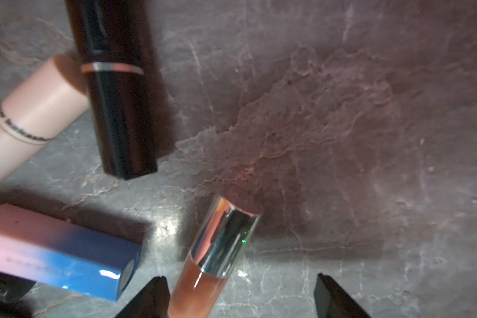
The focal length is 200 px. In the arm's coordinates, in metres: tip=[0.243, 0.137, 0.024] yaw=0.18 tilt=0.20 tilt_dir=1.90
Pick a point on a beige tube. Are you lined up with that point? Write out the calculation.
Beige tube: at (47, 102)
Going straight down, the gripper lands at: (241, 264)
Offset right in the picture ~ -0.072 m
Offset up in the picture ~ 0.078 m
Picture right, in the arm's axes = (cos(yaw), sin(yaw)) = (cos(0.18), sin(0.18)) = (0.984, 0.179)
Picture up, in the arm's axes = (-sin(yaw), cos(yaw)) = (-0.179, 0.984)
Move = offset right * picture right + offset up * picture up = -0.072 * (0.984, 0.179) + 0.078 * (-0.179, 0.984) = (-0.085, 0.064) m
Goal = tip + move = (0.243, 0.137) + (-0.085, 0.064) = (0.158, 0.201) m
Length of the move = sqrt((-0.085)**2 + 0.064**2) = 0.106 m
Lined up (within 0.02 m)? 0.106 >= 0.02, so no
